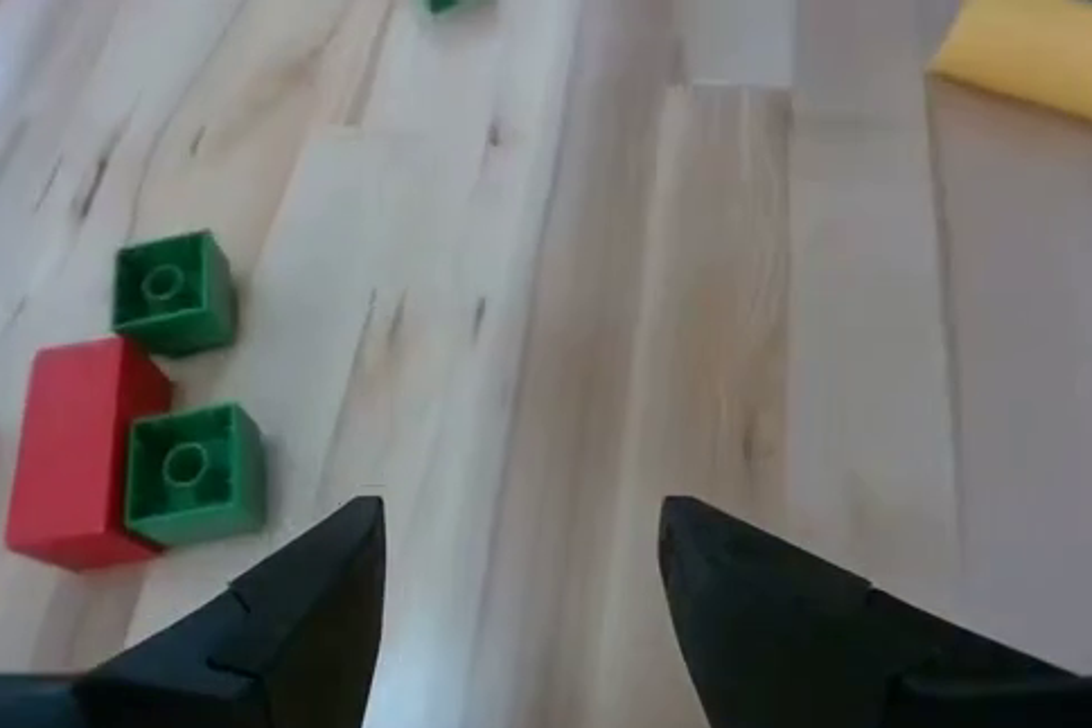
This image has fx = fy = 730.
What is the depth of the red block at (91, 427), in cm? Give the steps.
Real size ~ 6.6 cm
Edge pixels: (79, 569), (100, 340)
Apparent size = sqrt((100 - 79)**2 + (569 - 340)**2) = 230 px
Depth = focal length * real size / apparent size = 730 * 6.6 / 230 = 20.9 cm
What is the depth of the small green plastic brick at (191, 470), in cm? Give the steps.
Real size ~ 3.6 cm
Edge pixels: (181, 413), (204, 540)
Apparent size = sqrt((204 - 181)**2 + (540 - 413)**2) = 129 px
Depth = focal length * real size / apparent size = 730 * 3.6 / 129 = 20.4 cm
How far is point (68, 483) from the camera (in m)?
0.20
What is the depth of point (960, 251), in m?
0.22
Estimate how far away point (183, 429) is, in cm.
20.9
